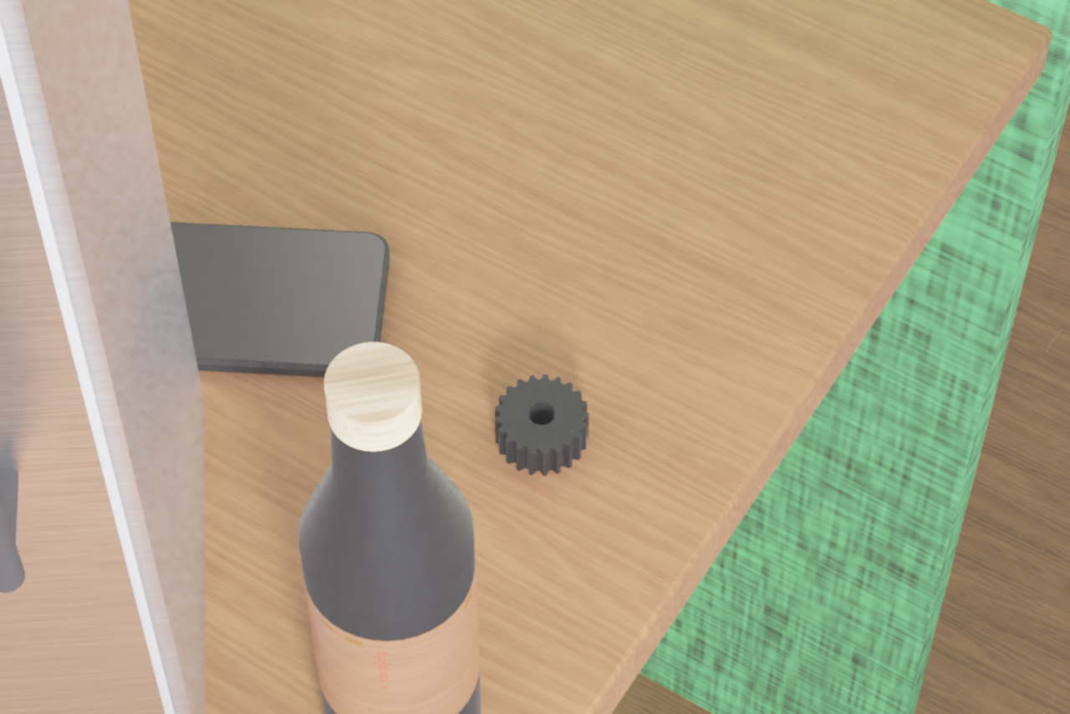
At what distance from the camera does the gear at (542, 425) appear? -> 1.113 metres
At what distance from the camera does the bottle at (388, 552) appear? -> 0.895 metres
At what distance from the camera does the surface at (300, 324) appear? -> 1.132 metres
